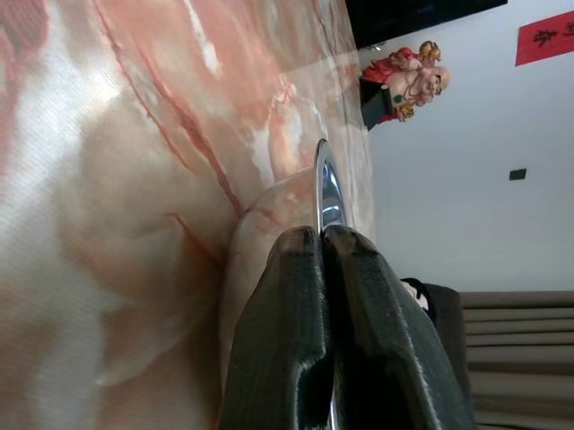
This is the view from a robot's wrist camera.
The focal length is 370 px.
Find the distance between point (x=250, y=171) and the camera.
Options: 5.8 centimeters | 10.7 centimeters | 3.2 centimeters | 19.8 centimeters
19.8 centimeters
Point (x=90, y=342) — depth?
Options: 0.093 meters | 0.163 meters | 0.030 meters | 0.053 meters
0.093 meters
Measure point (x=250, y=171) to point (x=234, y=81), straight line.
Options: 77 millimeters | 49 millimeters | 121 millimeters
49 millimeters
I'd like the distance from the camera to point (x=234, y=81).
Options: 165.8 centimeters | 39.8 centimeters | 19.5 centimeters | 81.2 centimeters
19.5 centimeters
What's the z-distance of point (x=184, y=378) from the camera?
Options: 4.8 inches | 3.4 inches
4.8 inches
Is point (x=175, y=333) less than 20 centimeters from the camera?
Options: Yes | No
Yes
